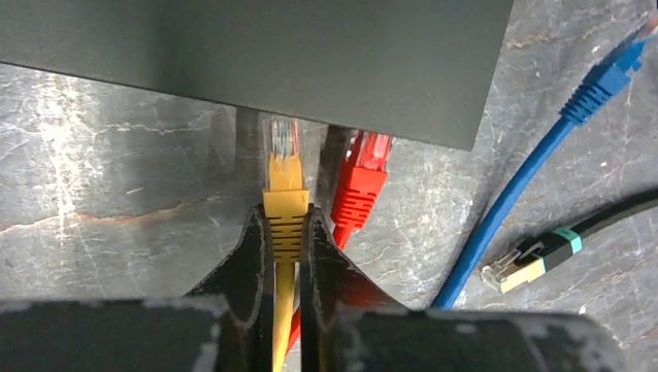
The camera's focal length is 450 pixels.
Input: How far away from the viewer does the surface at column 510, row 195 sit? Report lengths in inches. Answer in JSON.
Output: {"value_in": 7.0}
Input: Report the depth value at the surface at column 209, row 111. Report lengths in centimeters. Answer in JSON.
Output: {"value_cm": 13.6}
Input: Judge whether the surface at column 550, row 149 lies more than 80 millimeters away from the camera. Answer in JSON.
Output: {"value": true}
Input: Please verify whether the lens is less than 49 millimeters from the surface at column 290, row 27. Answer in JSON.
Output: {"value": false}
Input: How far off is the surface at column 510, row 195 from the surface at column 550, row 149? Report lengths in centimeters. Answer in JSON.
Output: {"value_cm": 2.2}
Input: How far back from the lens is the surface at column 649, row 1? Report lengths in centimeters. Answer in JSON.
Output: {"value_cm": 18.9}
